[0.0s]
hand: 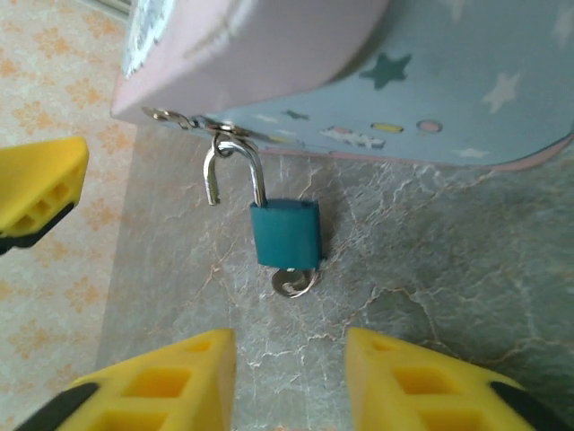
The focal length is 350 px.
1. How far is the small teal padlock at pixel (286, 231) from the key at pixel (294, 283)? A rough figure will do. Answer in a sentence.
That's roughly 28 mm.
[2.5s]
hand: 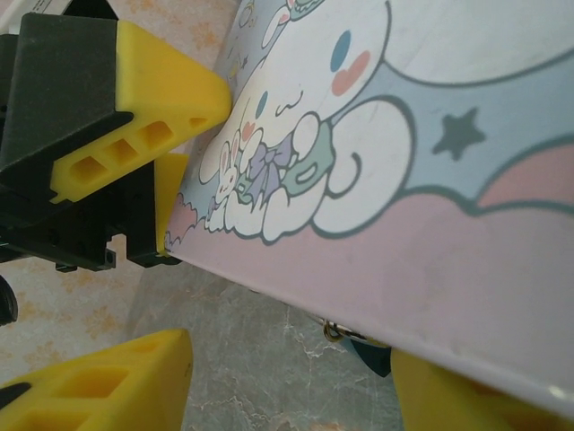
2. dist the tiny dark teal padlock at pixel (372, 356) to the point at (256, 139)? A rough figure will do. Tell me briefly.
Around 90 mm.
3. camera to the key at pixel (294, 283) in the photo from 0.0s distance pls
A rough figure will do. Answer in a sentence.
It's 137 mm away.
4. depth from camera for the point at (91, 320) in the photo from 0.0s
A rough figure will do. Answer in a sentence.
It's about 603 mm away.
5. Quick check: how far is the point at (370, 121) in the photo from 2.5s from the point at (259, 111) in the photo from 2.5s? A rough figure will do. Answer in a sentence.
My estimate is 48 mm.
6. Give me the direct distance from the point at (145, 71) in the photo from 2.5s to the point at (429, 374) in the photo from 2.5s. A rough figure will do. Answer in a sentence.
My estimate is 106 mm.
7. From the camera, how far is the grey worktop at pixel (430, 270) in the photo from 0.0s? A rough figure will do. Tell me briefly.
Close to 95 mm.
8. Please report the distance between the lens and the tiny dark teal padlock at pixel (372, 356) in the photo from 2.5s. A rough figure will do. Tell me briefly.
Estimated at 127 mm.
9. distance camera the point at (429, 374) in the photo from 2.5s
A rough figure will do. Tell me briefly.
Depth: 71 mm.
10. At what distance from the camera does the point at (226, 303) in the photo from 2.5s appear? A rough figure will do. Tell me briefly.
258 mm from the camera.
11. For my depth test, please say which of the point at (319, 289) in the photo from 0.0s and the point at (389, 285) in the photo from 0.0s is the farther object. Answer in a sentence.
The point at (319, 289) in the photo from 0.0s is the farther one.
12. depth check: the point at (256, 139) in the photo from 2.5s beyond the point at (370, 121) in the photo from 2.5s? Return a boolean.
True
